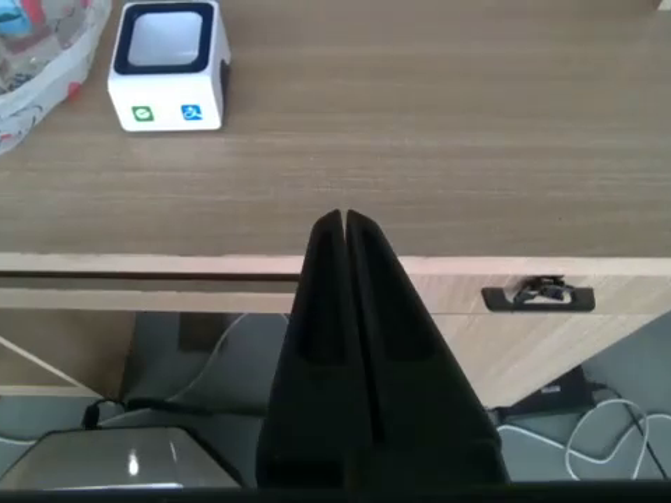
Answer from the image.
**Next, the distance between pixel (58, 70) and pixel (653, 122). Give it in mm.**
591

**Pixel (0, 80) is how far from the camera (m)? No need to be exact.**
0.43

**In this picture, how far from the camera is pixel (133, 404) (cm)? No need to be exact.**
98

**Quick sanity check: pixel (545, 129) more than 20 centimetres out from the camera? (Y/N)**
Y

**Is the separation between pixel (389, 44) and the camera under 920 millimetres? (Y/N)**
Y

